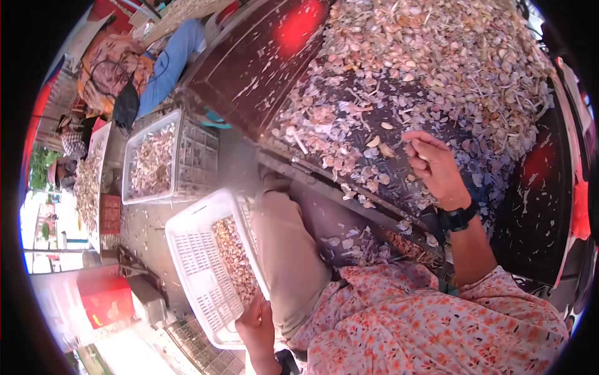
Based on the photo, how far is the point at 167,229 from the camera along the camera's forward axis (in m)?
0.581

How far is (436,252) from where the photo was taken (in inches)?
13.65

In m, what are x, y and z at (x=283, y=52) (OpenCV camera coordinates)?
(-0.056, -0.288, 0.298)

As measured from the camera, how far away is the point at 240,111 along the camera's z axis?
30.6 cm

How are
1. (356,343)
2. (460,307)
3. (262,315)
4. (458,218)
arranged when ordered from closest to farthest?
(460,307) → (356,343) → (458,218) → (262,315)

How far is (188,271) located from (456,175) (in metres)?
0.859

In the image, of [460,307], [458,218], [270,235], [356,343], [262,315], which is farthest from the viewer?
[270,235]

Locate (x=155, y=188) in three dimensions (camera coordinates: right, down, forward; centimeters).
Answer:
(-68.9, -3.9, 63.9)

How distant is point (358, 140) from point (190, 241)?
2.439 feet

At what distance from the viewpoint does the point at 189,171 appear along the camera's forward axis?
2.232 feet

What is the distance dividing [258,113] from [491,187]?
574 millimetres

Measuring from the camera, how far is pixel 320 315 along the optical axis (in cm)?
31.3

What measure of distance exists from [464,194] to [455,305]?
166mm

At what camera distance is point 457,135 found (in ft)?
1.141

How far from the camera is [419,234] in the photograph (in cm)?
35.0

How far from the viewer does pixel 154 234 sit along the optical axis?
0.971 meters

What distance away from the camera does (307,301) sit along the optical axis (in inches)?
14.04

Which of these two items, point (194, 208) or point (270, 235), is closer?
point (270, 235)

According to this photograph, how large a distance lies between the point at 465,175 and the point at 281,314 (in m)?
0.519

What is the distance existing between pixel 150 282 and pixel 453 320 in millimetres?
1660

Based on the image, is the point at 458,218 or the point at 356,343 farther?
the point at 458,218

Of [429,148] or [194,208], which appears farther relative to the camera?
[194,208]

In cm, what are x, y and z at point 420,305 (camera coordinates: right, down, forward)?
(15.3, 15.3, 20.8)
